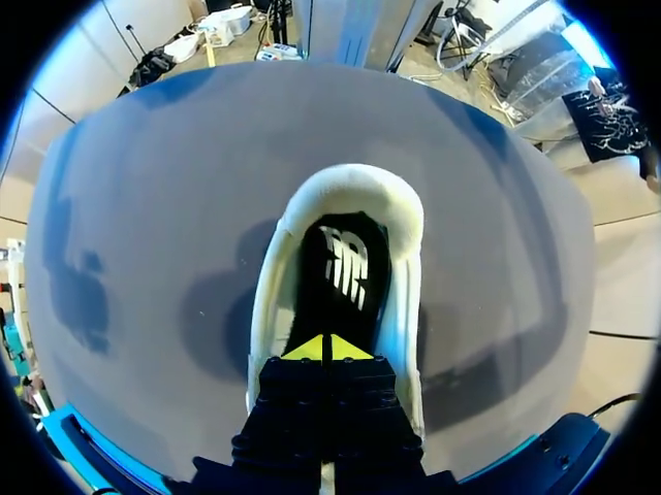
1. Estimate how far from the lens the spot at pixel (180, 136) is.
About 17.4 centimetres.
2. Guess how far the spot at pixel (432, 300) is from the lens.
Maybe 18.4 centimetres.
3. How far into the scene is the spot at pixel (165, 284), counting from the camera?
Approximately 16.2 centimetres.
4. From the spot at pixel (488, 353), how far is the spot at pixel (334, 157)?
I get 27.6 centimetres.
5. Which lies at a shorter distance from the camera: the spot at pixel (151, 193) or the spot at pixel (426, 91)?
The spot at pixel (151, 193) sits closer.
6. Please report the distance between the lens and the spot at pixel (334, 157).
The camera is 18.6 centimetres from the spot at pixel (334, 157).
